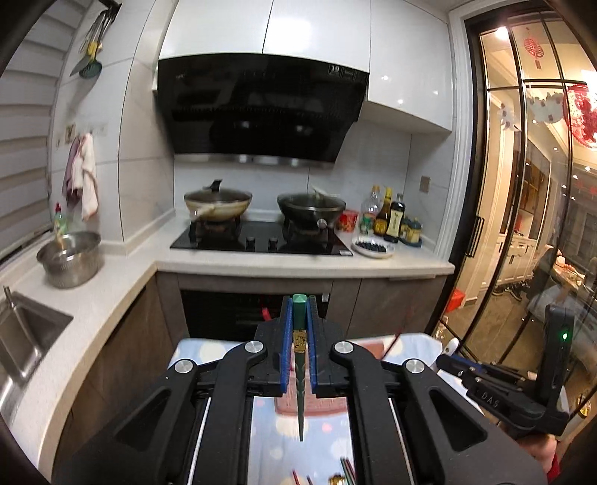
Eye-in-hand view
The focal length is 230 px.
From the camera's viewpoint, the closer of point [203, 303] and point [107, 266] is point [107, 266].
Depth-wise, point [357, 279] exceeds point [399, 382] by 82.1 centimetres.
Of point [353, 220] and point [219, 94], the shallower in depth is point [219, 94].
The scene depth at point [329, 360] is 7.3 centimetres.
Going straight from point [219, 94] to point [107, 266] covers 79.5 centimetres.
Point [353, 220] and point [203, 303] are 87.9 centimetres apart.
